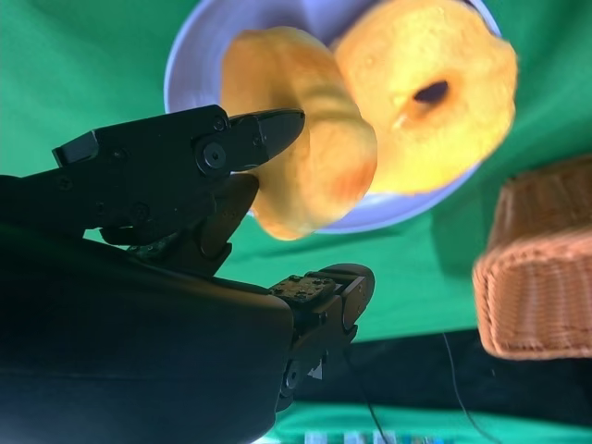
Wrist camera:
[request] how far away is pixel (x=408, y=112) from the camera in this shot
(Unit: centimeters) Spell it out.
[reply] Nineteen centimetres
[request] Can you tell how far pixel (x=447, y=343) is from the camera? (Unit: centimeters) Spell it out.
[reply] Seventy-seven centimetres
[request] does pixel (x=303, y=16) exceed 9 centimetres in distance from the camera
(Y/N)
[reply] Y
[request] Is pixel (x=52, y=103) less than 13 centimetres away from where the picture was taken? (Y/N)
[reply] N
